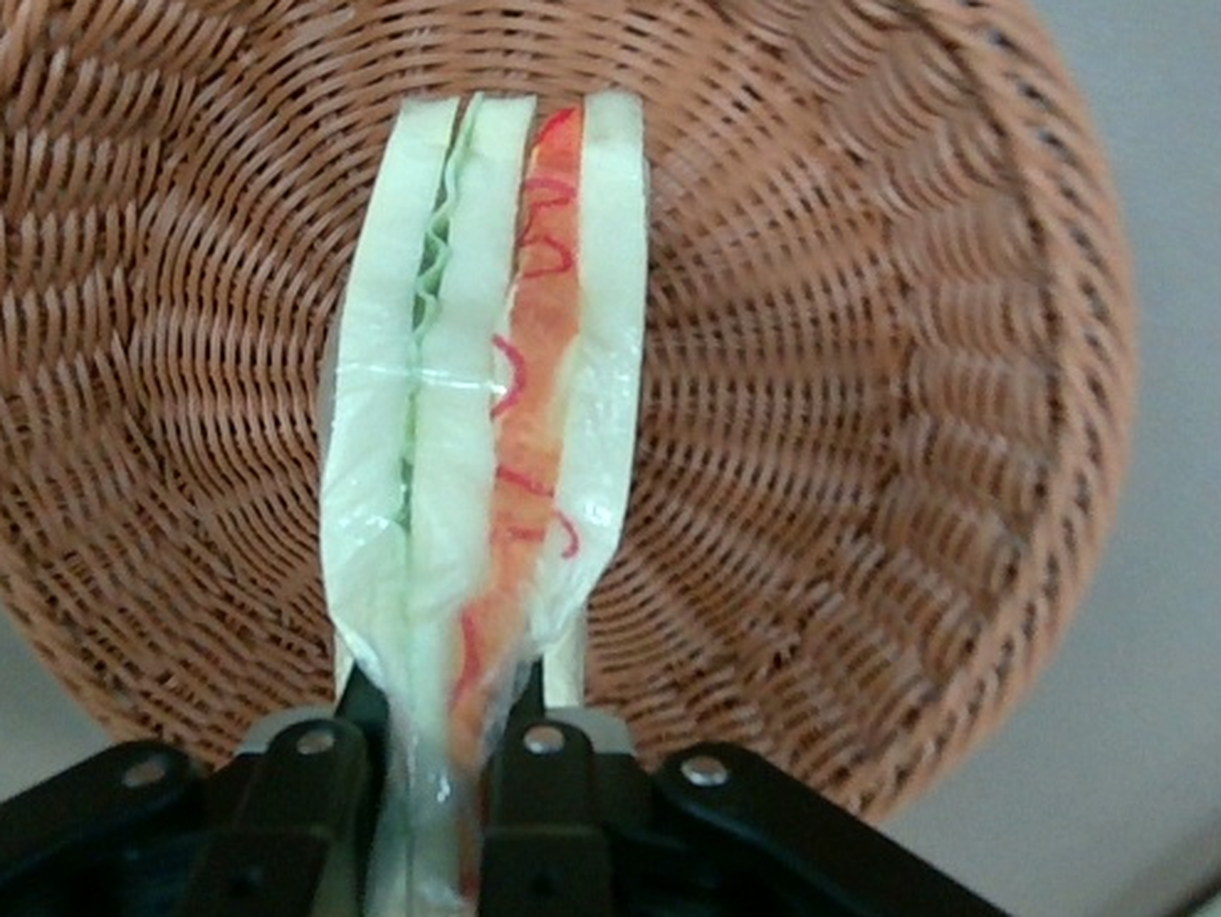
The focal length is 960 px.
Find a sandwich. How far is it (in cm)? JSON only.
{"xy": [485, 421], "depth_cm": 14.3}
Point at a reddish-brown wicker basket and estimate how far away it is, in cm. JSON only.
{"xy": [181, 75], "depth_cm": 25.2}
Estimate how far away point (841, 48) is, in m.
0.217
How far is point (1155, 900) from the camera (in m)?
0.303
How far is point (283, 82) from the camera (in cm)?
25.6
